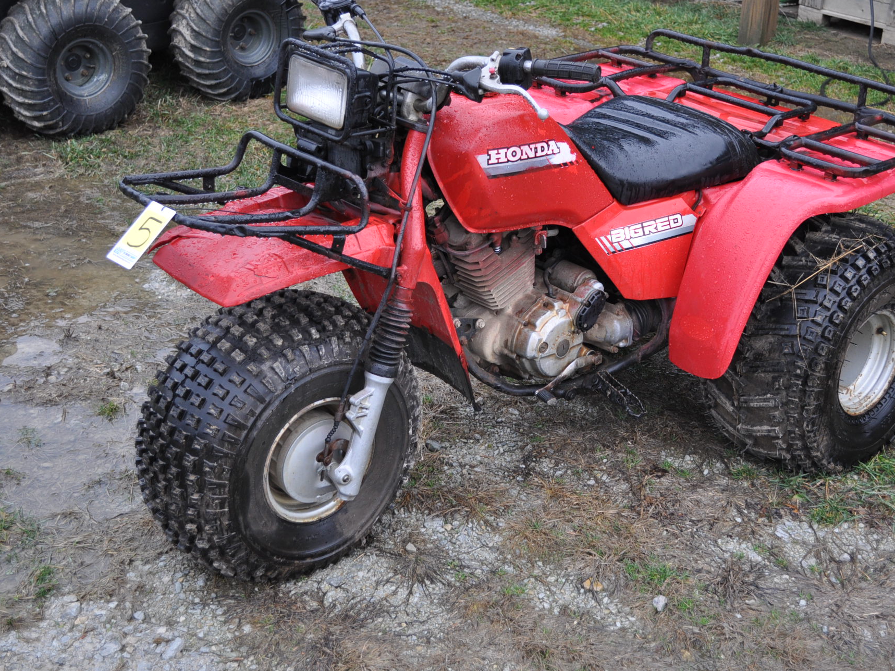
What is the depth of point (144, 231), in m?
2.271
